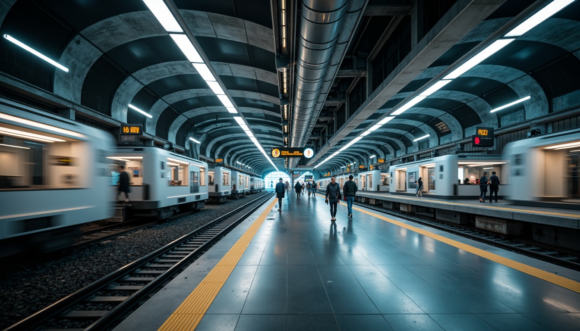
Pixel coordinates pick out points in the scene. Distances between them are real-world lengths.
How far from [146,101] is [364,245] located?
15665 millimetres

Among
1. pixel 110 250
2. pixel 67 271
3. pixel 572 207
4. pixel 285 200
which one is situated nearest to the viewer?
pixel 67 271

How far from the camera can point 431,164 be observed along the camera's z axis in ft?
47.5

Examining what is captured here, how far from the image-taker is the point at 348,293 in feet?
10.0

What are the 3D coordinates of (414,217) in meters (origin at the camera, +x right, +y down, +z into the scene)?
(5.89, 2.48, 11.66)

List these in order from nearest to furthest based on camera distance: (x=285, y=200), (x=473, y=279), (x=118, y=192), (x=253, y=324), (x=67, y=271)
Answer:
(x=253, y=324), (x=473, y=279), (x=67, y=271), (x=118, y=192), (x=285, y=200)

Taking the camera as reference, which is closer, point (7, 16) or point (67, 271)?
point (67, 271)

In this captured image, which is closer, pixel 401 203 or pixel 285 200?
pixel 401 203

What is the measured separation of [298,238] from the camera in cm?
617

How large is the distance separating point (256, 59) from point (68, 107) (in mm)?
8361

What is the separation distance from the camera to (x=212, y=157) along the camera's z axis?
1270 inches

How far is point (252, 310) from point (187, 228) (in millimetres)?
6485

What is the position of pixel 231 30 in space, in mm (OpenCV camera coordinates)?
(-2401, -5555, 10125)

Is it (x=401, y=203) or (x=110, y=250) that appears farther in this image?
(x=401, y=203)

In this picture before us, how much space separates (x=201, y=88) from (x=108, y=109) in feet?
17.8

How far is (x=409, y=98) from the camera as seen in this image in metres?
11.6

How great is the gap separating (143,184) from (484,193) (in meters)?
14.3

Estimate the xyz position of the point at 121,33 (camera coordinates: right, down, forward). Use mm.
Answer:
(-6785, -5339, 9953)

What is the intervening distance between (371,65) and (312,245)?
9.08 meters

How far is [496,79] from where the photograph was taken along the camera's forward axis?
13070mm

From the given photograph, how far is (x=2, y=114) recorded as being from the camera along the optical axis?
3807 millimetres

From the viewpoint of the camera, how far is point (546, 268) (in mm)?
3971

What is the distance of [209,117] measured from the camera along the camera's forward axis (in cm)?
2216
